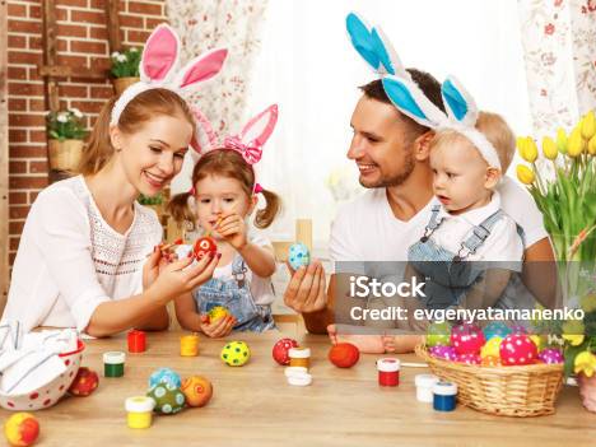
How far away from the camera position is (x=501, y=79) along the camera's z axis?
375 centimetres

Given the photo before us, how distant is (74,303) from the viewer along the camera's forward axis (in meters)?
2.13

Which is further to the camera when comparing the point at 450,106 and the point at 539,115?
the point at 539,115

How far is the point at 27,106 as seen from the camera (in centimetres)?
447

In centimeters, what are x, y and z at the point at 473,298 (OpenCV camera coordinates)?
(39, 17, 196)

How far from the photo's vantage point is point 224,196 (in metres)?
2.49

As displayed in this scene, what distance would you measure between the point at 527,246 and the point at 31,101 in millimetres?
3163

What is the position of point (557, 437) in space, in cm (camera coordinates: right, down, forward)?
(41, 34, 140)

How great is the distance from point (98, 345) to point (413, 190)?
34.7 inches

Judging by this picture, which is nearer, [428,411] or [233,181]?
[428,411]

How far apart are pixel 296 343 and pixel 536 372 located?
0.62m

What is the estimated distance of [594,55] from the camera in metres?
3.40

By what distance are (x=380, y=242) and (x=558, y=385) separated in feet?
2.83

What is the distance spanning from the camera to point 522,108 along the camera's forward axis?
3710mm

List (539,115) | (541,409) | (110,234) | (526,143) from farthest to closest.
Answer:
(539,115), (110,234), (526,143), (541,409)

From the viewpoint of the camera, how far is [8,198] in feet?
13.7

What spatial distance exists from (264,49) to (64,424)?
10.8 feet

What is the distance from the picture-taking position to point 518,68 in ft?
12.2

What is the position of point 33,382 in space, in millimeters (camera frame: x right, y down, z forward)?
(-458, 276, 1500)

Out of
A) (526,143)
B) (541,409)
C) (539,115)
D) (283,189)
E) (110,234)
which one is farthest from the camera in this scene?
(283,189)

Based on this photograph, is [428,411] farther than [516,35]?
No

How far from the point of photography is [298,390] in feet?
5.56

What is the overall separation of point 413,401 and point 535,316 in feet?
0.91
